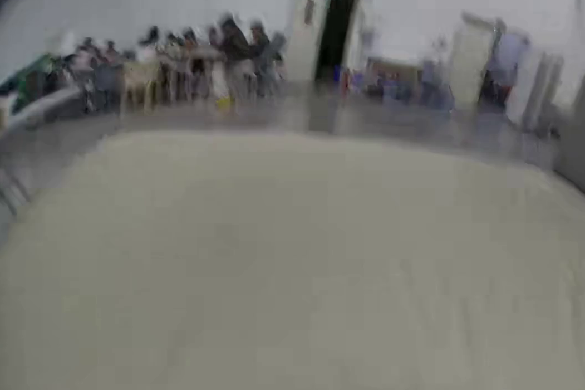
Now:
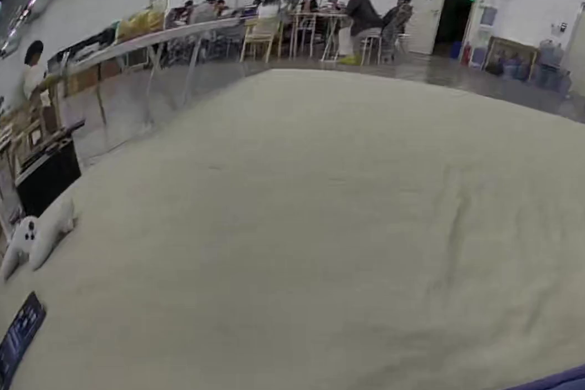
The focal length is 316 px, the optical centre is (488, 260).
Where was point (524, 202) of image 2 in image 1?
[268, 298]
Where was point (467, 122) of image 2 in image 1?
[262, 182]
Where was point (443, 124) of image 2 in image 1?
[231, 193]
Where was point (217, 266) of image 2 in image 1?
out of view
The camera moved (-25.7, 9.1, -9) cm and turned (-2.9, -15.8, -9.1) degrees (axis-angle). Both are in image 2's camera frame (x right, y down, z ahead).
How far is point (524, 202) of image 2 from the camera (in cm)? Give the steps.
Match in image 1: (268, 298)
Lens distortion: too large to triangulate
Depth by eye ~ 53.0 cm
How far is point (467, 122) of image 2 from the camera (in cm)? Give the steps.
Match in image 1: (262, 182)
Lens distortion: too large to triangulate
Depth by eye ~ 81.1 cm
